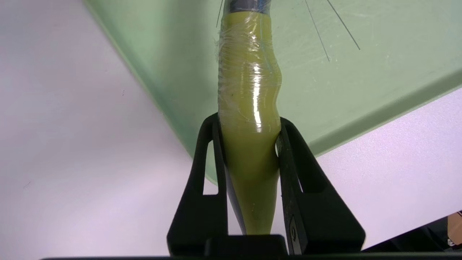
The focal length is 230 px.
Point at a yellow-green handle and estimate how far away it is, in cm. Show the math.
Location: (249, 73)
Opposite edges: (220, 122), (280, 123)
Size in pixels = sqrt((280 - 220)^2 + (123 - 122)^2) = 60 px
True size ≈ 3.0 cm
Distance = focal length * true size / size in pixels = 230 * 3.0 / 60 = 11.5 cm
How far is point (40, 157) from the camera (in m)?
0.196
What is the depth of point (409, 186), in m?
0.218
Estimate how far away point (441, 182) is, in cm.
21.8
